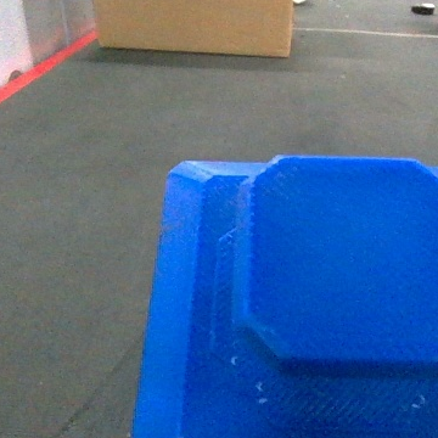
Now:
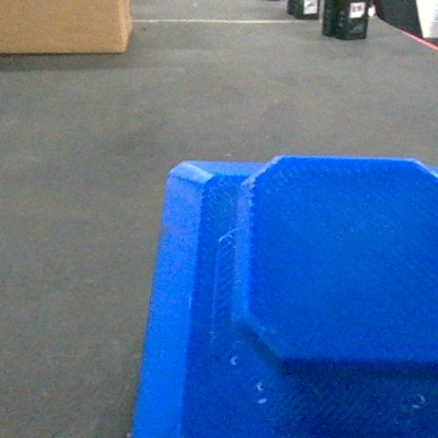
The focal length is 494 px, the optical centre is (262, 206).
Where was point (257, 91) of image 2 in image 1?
[420, 103]
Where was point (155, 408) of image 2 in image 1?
on the gripper
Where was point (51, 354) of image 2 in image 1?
hidden
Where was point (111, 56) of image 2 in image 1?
[276, 60]
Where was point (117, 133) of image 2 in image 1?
[292, 130]
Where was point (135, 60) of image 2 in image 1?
[299, 64]
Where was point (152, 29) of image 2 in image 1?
[310, 37]
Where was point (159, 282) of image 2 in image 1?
on the gripper
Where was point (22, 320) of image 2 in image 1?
hidden
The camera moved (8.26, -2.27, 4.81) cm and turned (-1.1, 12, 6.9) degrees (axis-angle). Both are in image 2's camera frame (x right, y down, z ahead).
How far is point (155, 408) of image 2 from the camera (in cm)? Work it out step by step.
Same point in image 1: it moves with the camera, so can't triangulate
Estimated depth ≈ 6.3 cm
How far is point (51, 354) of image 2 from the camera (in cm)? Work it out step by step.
Same point in image 1: hidden, so can't triangulate
Estimated depth ≈ 36.2 cm
